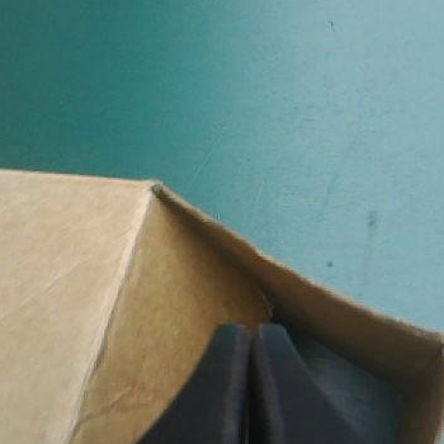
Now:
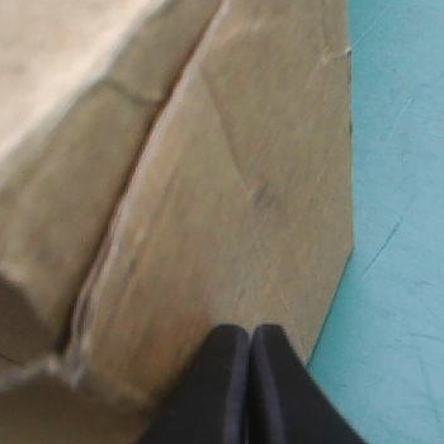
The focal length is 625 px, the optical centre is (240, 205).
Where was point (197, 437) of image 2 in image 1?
on the gripper
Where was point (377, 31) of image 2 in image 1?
[231, 130]
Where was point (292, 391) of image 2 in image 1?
on the gripper
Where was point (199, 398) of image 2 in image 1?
on the gripper
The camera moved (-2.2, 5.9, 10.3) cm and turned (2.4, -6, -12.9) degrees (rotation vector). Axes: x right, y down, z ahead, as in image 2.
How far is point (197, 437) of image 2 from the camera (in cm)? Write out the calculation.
Same point in image 1: it moves with the camera, so can't triangulate
Estimated depth ≈ 8.0 cm
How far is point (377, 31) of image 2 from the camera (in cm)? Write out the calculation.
Same point in image 1: (231, 130)
Lens distortion: small
Corrected for the turn = (231, 130) rotated by (-2.4, 6, 12.9) degrees = (310, 163)
Parallax in y = 163 - 31 = 132 px
Pixels from centre = 163 - 205 = -42 px
Depth = (focal length × move down - pixels from centre × move ahead) / parallax = (625 × 5.9 - (-42) × 10.3) / 132 = (3687.5 - (-432.6)) / 132 = 4120.1 / 132 = 31.2 cm
